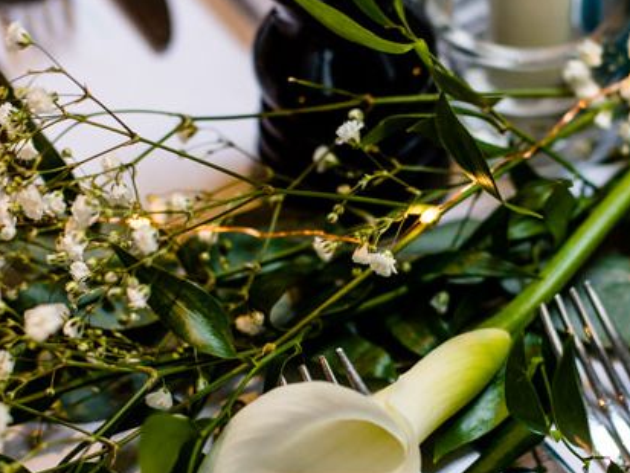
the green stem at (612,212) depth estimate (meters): 0.54
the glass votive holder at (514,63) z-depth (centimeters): 59
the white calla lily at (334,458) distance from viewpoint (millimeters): 473
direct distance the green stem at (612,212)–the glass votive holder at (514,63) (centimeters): 7
